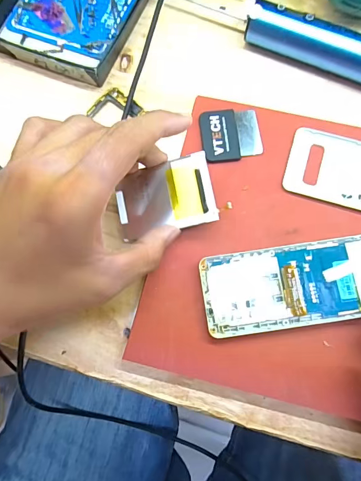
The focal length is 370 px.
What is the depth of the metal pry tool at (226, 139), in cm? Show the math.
Edges: (200, 136), (260, 136)
Actual size across the line of sight ≈ 4.3 cm
Apparent size = 260 - 200 = 60 px
Depth = focal length * actual size / apparent size = 370 * 4.3 / 60 = 26.5 cm
